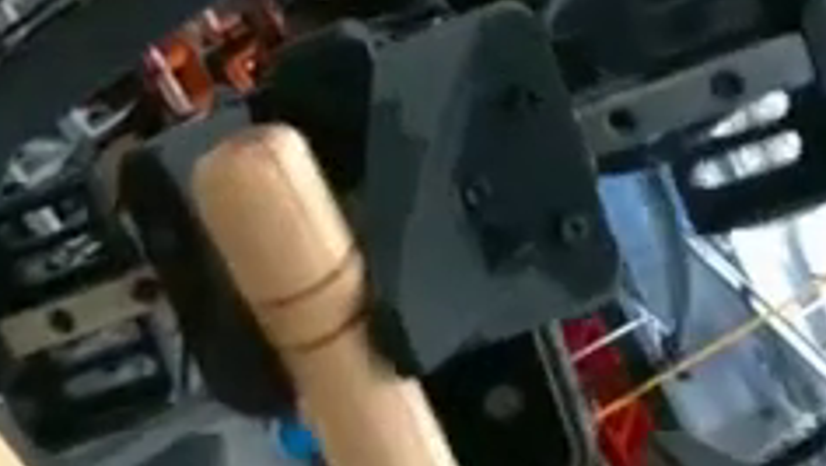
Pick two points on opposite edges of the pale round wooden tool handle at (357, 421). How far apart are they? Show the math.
True size ≈ 1.6 cm
Endpoints: (321, 440), (421, 390)
Size in pixels = sqrt((421 - 321)^2 + (440 - 390)^2) = 112 px
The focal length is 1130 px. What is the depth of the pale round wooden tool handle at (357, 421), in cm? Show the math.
Depth = focal length * true size / size in pixels = 1130 * 1.6 / 112 = 16.1 cm
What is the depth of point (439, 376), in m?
0.25
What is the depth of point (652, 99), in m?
0.21
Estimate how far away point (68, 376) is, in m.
0.26
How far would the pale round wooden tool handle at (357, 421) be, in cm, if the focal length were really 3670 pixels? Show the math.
Depth = focal length * true size / size in pixels = 3670 * 1.6 / 112 = 52.4 cm
